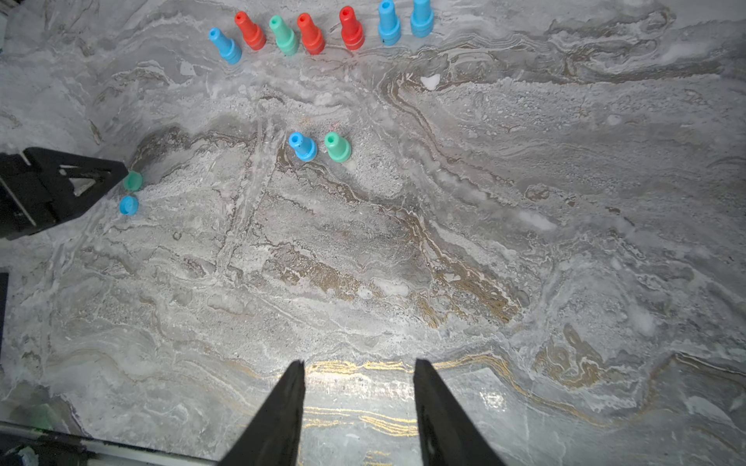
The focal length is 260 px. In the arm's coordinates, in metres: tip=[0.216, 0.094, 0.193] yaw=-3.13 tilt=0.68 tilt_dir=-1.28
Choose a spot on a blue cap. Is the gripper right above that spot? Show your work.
Blue cap: pixel (301, 143)
Where the gripper would land: (401, 314)
Error right in the picture ≈ -0.103 m
Error up in the picture ≈ 0.172 m
Picture right, in the arm's axes = (cos(yaw), sin(yaw)) = (cos(-3.13), sin(-3.13)) = (-1.000, -0.012)
Picture up, in the arm's axes = (-sin(yaw), cos(yaw)) = (0.012, -1.000)
Move = error right · picture right + error up · picture up = -0.103 · (-1.000, -0.012) + 0.172 · (0.012, -1.000) = (0.105, -0.171) m
Goal = tip + move = (0.216, 0.094) + (0.105, -0.171) = (0.321, -0.077) m
Distance to move = √(0.105² + (-0.171)²) = 0.201 m
Lined up (within 0.02 m)? 0.201 ≥ 0.02, so no
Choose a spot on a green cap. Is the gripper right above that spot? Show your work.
Green cap: pixel (338, 146)
Where the gripper would land: (401, 314)
Error right in the picture ≈ -0.061 m
Error up in the picture ≈ 0.165 m
Picture right, in the arm's axes = (cos(yaw), sin(yaw)) = (cos(-3.13), sin(-3.13)) = (-1.000, -0.012)
Picture up, in the arm's axes = (-sin(yaw), cos(yaw)) = (0.012, -1.000)
Move = error right · picture right + error up · picture up = -0.061 · (-1.000, -0.012) + 0.165 · (0.012, -1.000) = (0.063, -0.164) m
Goal = tip + move = (0.216, 0.094) + (0.063, -0.164) = (0.279, -0.070) m
Distance to move = √(0.063² + (-0.164)²) = 0.176 m
Lined up (within 0.02 m)? 0.176 ≥ 0.02, so no
